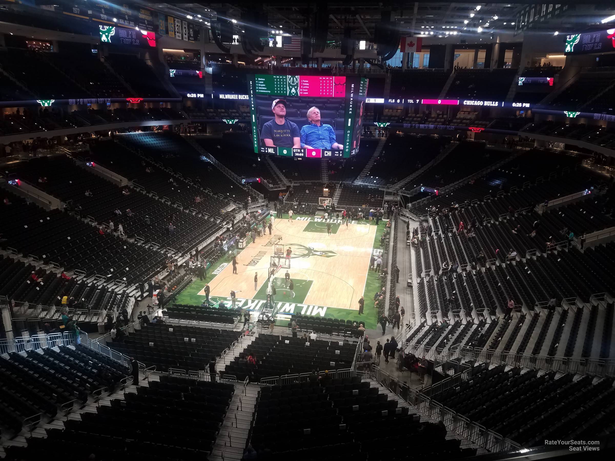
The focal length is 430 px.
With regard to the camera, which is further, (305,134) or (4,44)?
(4,44)

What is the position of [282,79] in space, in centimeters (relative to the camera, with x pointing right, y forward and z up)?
(-133, 2306, 809)

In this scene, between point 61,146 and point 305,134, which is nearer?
point 305,134

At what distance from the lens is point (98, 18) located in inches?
1201

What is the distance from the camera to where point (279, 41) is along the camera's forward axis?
33.9m

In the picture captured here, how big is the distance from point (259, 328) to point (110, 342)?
545 centimetres

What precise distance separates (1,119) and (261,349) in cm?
2314

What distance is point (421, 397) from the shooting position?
37.4 ft

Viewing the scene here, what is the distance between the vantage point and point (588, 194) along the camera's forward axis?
2375 centimetres

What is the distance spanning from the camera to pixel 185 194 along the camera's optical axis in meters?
32.7

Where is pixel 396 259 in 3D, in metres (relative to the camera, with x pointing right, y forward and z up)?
(5.20, 25.31, -1.70)

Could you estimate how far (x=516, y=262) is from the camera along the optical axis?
20.3 metres

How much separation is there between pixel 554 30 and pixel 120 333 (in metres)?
33.6

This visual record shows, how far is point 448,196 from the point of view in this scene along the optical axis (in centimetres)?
3459

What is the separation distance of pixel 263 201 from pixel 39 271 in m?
21.5

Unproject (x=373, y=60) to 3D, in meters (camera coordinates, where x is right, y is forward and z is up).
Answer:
(6.88, 45.19, 17.81)

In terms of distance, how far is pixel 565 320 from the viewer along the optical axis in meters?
14.6

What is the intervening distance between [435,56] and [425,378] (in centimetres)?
4081

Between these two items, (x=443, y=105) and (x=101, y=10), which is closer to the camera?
(x=101, y=10)

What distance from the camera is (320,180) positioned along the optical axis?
4238cm

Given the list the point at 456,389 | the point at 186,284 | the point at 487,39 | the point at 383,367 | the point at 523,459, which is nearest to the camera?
the point at 523,459

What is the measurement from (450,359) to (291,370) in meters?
5.07

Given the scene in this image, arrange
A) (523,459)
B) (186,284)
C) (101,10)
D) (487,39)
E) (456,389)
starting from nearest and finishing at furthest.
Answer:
(523,459)
(456,389)
(186,284)
(101,10)
(487,39)
